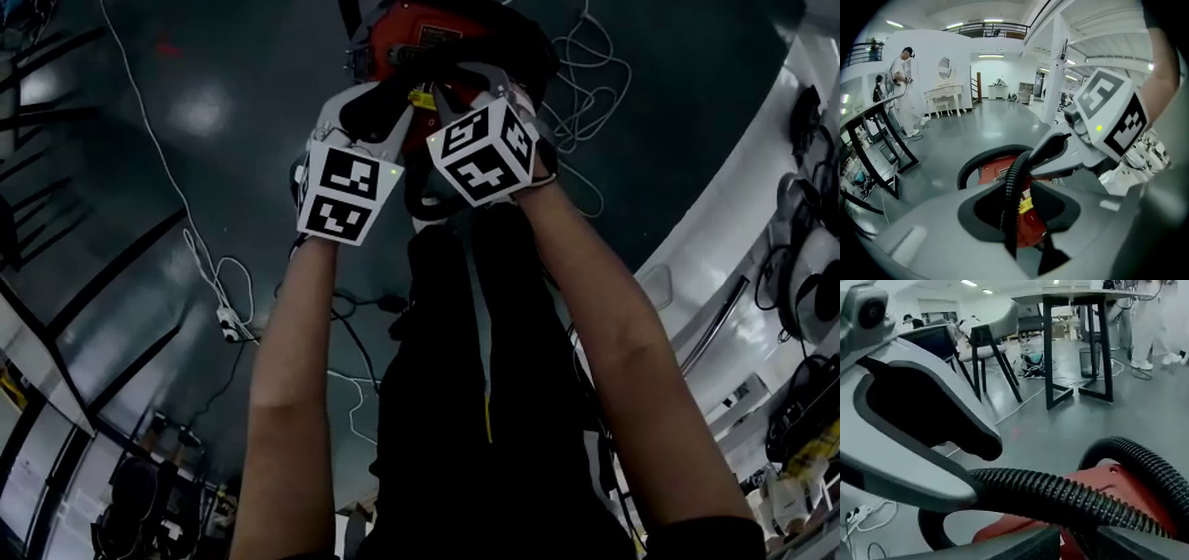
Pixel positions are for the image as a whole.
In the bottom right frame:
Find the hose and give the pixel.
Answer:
(1057, 496)

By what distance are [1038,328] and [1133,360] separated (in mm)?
2007

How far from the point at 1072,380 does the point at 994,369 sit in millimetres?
1307

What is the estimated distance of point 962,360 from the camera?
52.81 inches

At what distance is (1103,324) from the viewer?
0.932 meters

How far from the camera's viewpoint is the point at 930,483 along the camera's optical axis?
8.2 centimetres

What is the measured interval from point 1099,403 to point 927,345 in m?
1.734

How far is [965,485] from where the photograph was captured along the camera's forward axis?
90 mm

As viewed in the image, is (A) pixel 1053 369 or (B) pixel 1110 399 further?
(A) pixel 1053 369

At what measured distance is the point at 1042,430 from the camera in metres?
1.080

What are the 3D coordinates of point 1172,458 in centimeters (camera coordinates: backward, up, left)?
(-59.4, -18.2, -76.0)

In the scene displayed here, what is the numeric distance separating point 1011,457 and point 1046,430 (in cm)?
28.5

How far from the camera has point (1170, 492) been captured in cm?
11.5

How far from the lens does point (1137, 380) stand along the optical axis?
1.421 meters

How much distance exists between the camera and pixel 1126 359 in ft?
6.659

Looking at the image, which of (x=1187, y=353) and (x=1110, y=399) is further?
(x=1187, y=353)

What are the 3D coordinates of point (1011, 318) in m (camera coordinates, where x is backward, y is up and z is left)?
(-1.234, 0.740, 0.057)
